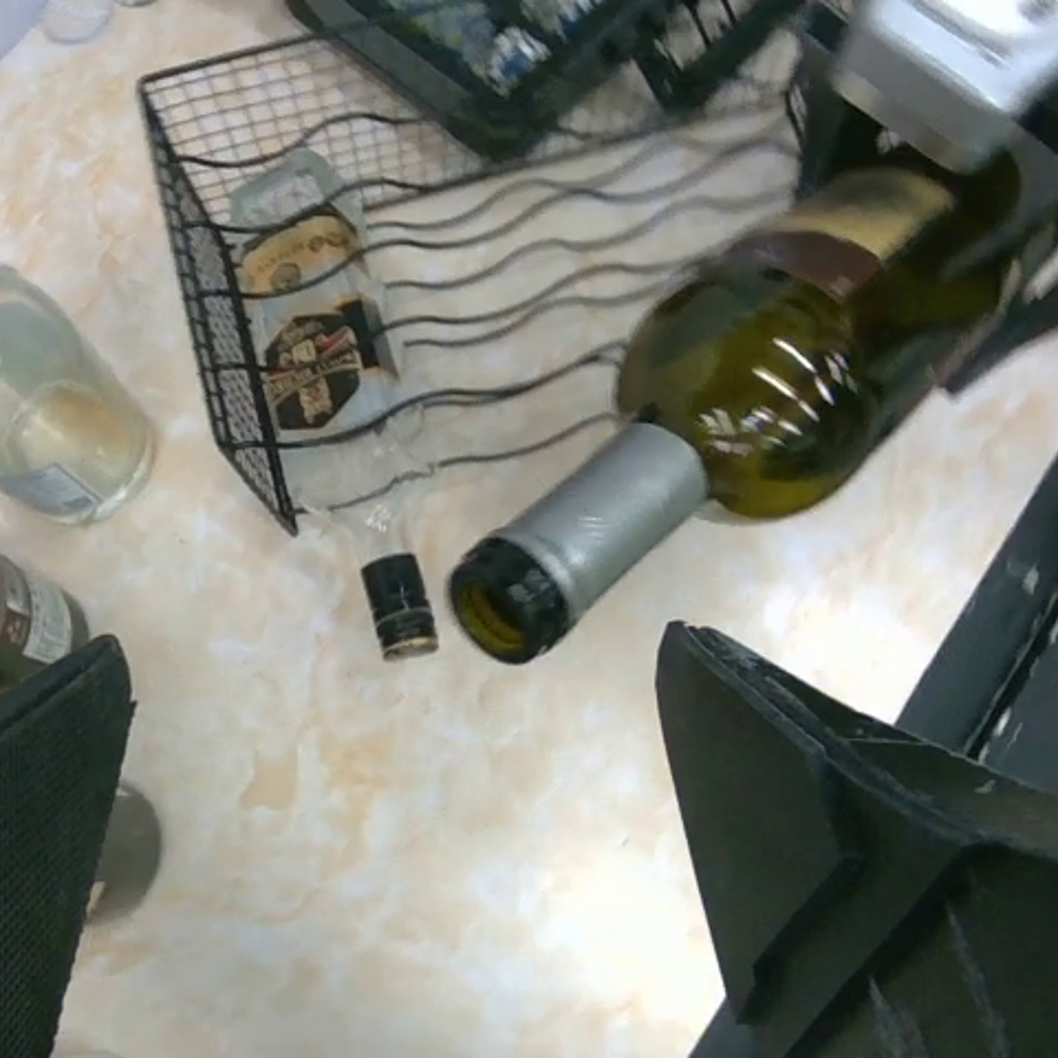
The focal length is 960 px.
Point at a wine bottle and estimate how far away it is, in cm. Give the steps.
Location: (814, 325)
Opposite edges: (662, 300), (847, 477)
Apparent size = √((847 - 662)² + (477 - 300)²) = 256 px
Real size ≈ 6.9 cm
Distance = focal length × real size / apparent size = 960 × 6.9 / 256 = 25.9 cm
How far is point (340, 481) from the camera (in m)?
0.472
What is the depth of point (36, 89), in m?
0.649
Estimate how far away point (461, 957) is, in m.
0.473
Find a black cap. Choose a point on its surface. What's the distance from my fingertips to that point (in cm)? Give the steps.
Where the fingertips would meet: pixel (405, 653), depth ≈ 14.9 cm
Black cap: pixel (393, 574), depth ≈ 46.6 cm
Ahead = object depth - fingertip depth = 46.6 - 14.9 = 31.7 cm
Right of the fingertips ≈ -0.6 cm
Down from the fingertips ≈ 0.3 cm
Distance = √(ahead² + right² + down²) = √(31.7² + (-0.6)² + 0.3²) = 31.7 cm
